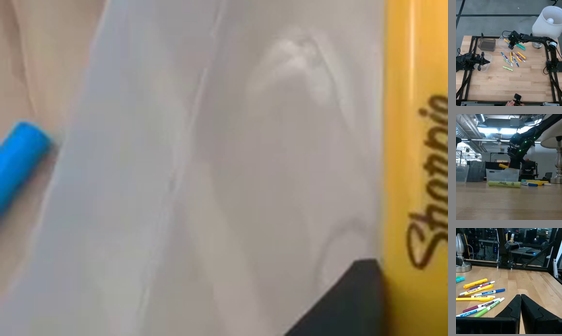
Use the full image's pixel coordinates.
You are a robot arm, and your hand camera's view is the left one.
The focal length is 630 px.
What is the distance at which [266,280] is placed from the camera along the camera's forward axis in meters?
0.193

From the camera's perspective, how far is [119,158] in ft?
0.709

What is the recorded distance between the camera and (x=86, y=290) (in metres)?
0.205

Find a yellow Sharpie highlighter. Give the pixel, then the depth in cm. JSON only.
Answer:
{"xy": [441, 125], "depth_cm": 9.0}

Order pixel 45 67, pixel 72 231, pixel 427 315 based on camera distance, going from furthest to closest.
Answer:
1. pixel 45 67
2. pixel 72 231
3. pixel 427 315

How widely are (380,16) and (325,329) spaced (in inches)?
6.24

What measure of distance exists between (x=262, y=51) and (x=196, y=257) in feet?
0.236

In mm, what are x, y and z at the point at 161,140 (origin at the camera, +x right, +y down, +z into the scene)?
(-19, -9, 215)

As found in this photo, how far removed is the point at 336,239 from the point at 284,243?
16 millimetres

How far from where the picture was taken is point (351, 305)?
83 mm

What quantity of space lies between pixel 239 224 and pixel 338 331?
125 mm

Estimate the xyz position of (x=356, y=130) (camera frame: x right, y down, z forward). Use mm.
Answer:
(43, -12, 201)

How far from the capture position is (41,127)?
22.5cm

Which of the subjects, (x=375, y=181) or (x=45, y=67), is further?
(x=45, y=67)

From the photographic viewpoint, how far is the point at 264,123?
20.9 centimetres

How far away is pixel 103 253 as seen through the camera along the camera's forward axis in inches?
8.16

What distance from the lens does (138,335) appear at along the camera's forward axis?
19.7cm

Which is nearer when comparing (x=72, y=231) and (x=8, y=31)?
(x=72, y=231)
